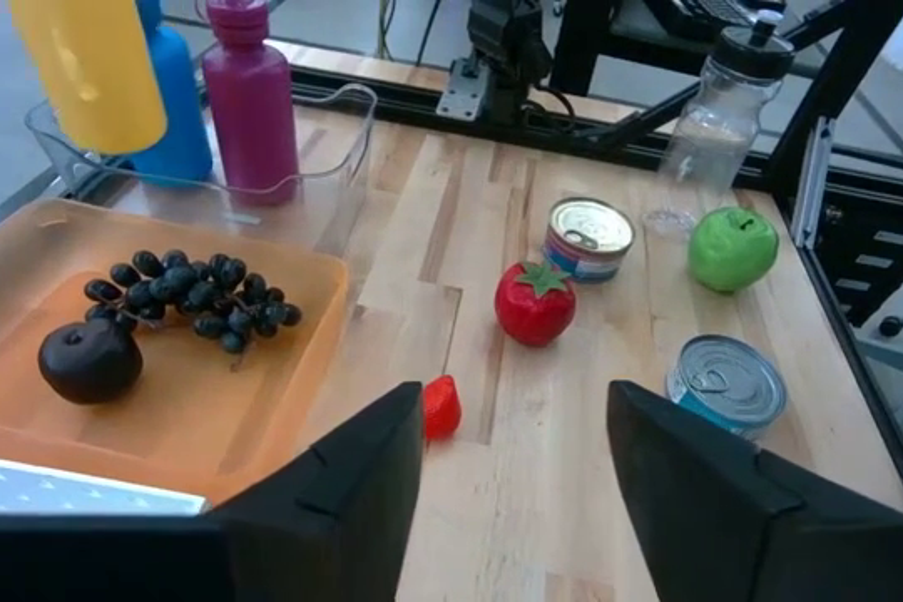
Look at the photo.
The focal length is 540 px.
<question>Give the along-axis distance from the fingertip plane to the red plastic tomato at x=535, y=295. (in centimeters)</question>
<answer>About 30.3 cm.</answer>
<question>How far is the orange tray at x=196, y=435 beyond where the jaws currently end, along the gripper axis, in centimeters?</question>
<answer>About 21.6 cm.</answer>
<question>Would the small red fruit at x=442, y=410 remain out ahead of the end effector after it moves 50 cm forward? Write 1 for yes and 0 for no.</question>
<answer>0</answer>
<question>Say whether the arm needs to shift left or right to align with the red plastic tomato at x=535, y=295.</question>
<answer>Right.</answer>
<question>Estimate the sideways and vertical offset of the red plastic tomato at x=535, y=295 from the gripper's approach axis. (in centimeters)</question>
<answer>Right: 3.9 cm, then down: 8.1 cm.</answer>
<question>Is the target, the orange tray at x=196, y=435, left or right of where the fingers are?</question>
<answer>Left.</answer>
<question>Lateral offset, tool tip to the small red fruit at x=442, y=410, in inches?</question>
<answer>Left: 1.2 in.</answer>
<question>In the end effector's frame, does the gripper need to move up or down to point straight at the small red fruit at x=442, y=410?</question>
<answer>Down.</answer>
